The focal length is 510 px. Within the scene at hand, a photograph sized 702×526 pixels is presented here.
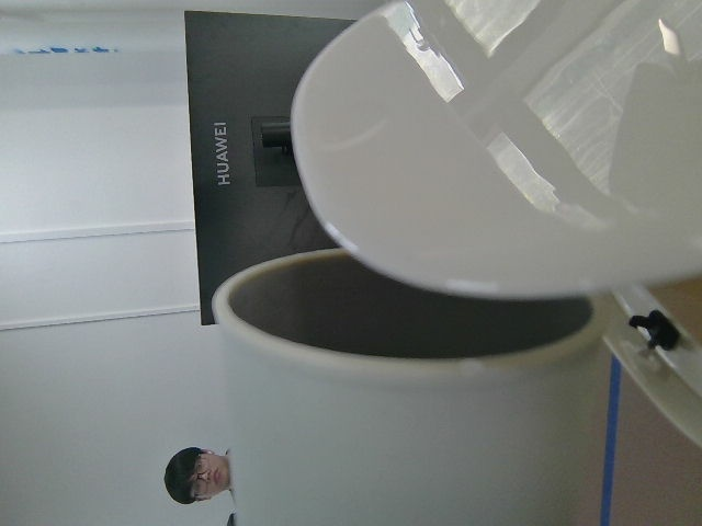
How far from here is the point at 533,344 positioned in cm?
13.5

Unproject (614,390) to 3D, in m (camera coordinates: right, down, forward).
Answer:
(0.194, 0.096, 0.375)

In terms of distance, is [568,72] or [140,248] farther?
[140,248]

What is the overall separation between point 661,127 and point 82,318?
2.808 meters

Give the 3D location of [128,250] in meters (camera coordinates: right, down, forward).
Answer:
(-1.096, -0.054, 2.488)

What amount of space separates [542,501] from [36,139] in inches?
107.05

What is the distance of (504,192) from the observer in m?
0.073

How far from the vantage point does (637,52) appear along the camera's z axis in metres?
0.077

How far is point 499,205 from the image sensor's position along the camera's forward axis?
7.1 centimetres

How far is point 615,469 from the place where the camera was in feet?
1.254

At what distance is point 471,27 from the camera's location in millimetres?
101

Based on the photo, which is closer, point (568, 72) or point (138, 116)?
point (568, 72)

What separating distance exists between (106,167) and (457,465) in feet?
8.676

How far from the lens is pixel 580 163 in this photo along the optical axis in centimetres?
7.1

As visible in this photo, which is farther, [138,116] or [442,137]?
[138,116]

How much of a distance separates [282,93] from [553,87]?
2.703 feet

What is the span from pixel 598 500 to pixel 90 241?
252.3cm

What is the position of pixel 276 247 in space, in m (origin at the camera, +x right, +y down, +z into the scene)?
(-0.118, -0.022, 0.796)

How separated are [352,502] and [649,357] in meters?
0.119

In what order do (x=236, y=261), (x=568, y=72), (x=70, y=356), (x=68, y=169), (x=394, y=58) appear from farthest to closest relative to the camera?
(x=70, y=356) > (x=68, y=169) > (x=236, y=261) > (x=394, y=58) > (x=568, y=72)

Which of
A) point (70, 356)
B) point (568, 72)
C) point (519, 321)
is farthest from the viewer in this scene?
point (70, 356)

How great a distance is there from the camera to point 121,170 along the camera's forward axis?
241.5 centimetres

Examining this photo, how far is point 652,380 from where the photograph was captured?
15.1 centimetres
